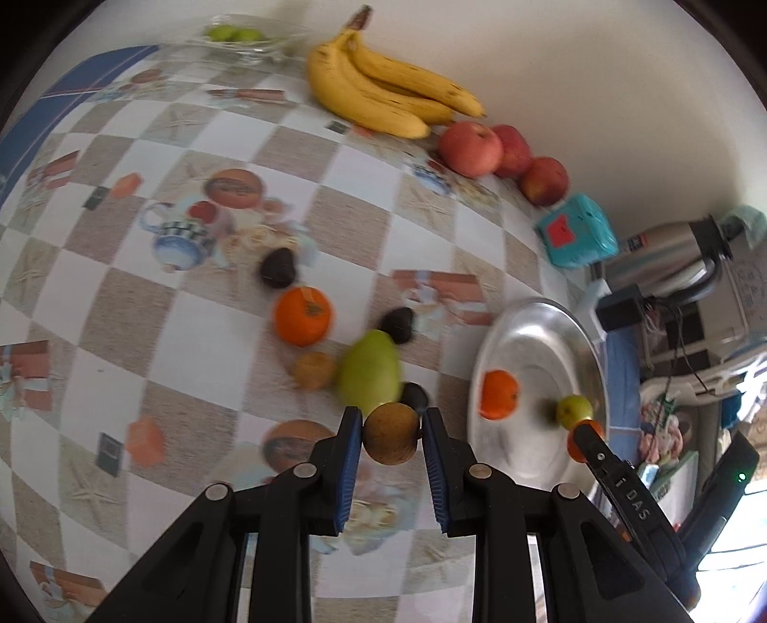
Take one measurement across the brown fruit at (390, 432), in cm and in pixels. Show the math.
Real size ~ 2.6 cm
Endpoints: (386, 465), (394, 402)
Size in pixels = sqrt((394 - 386)**2 + (465 - 402)**2) = 64 px
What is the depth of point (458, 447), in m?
0.091
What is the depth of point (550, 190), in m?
0.331
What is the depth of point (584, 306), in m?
0.334
